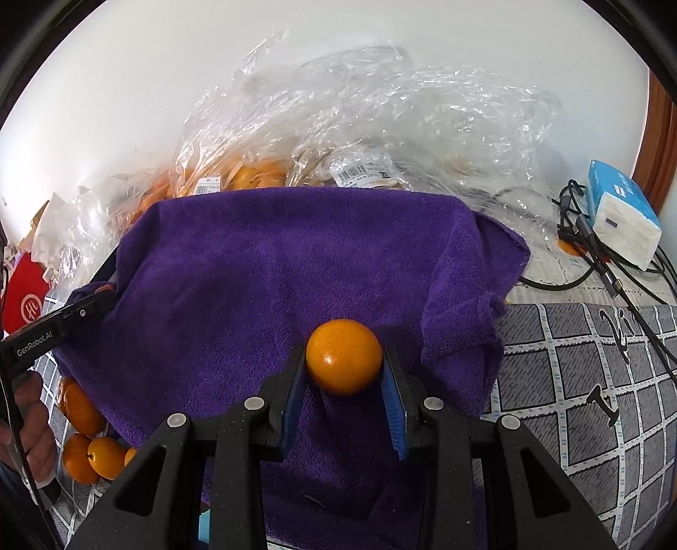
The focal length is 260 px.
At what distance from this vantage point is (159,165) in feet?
1.080

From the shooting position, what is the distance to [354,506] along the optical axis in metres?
0.086

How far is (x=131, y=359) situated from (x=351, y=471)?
17.8 cm

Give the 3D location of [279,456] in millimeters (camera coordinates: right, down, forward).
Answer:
(-18, 48, 62)

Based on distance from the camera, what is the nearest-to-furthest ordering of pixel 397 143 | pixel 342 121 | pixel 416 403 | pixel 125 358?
pixel 416 403 → pixel 125 358 → pixel 397 143 → pixel 342 121

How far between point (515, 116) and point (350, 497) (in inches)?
11.74

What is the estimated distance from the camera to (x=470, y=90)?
0.530 feet

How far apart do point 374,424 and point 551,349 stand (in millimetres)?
113

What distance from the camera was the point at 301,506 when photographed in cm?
8.8

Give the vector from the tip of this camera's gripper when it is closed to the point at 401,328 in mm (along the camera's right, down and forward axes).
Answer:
(31, -14, 13)

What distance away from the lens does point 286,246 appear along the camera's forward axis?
0.201 meters

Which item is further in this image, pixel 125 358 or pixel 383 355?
pixel 125 358

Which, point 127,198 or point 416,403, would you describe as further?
point 127,198

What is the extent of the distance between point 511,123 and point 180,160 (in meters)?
0.388

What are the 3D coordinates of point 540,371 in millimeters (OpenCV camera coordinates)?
(112, 47, 112)

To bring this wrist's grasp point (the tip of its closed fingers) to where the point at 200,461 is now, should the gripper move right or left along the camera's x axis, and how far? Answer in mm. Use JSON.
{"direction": "left", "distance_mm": 45}

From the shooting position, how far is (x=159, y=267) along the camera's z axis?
0.700ft

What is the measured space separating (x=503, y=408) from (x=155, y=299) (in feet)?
0.866

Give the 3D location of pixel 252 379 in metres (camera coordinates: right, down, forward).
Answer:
(-0.050, 0.051, 0.134)

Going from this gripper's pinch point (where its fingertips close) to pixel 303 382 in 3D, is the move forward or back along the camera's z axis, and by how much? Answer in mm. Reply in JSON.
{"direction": "back", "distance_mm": 32}

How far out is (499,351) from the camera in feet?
0.297

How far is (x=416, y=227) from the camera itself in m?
0.174

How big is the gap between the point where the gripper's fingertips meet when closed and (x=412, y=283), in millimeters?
66

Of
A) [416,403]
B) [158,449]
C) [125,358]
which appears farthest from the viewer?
[125,358]

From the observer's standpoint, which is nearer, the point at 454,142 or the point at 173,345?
the point at 173,345

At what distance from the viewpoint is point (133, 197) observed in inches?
10.28

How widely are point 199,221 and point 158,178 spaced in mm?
162
